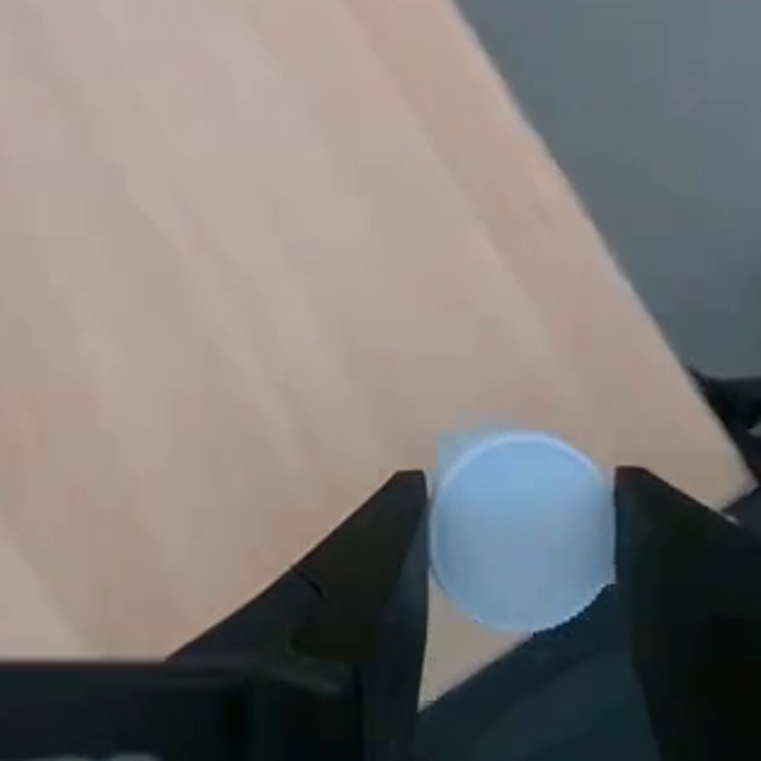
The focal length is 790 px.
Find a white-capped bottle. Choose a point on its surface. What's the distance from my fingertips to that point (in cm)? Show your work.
Where the fingertips would meet: pixel (516, 500), depth ≈ 10.9 cm
White-capped bottle: pixel (522, 527), depth ≈ 10.1 cm
Ahead = object depth - fingertip depth = 10.1 - 10.9 = -0.8 cm
Right of the fingertips ≈ 0.0 cm
Down from the fingertips ≈ 0.2 cm
Distance = sqrt(ahead^2 + right^2 + down^2) = sqrt((-0.8)^2 + 0.0^2 + 0.2^2) = 0.8 cm
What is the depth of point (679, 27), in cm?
116.0
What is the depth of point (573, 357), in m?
0.18
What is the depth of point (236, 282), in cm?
17.6
